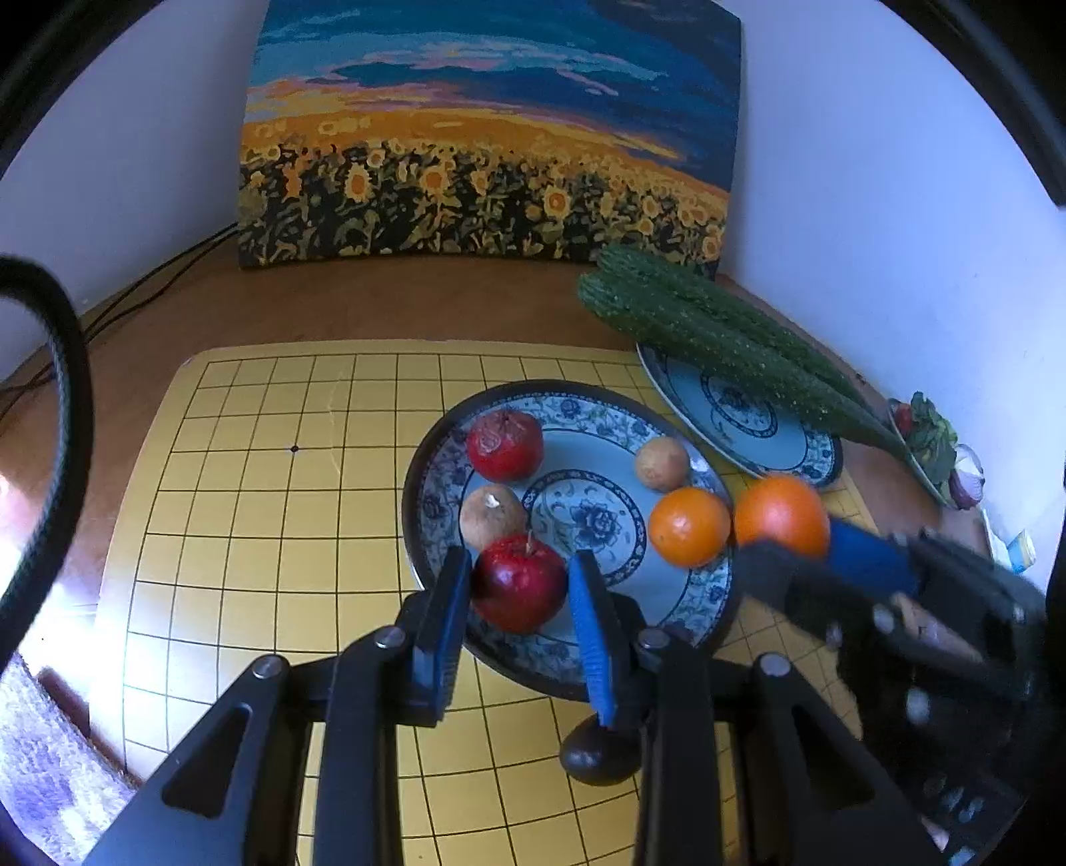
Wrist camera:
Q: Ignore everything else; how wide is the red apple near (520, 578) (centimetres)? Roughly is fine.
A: 3 centimetres.
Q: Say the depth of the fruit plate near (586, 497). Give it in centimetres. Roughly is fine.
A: 18 centimetres.
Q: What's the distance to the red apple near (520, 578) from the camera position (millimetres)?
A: 116 millimetres.
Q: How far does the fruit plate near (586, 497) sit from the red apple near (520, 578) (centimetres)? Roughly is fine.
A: 7 centimetres.
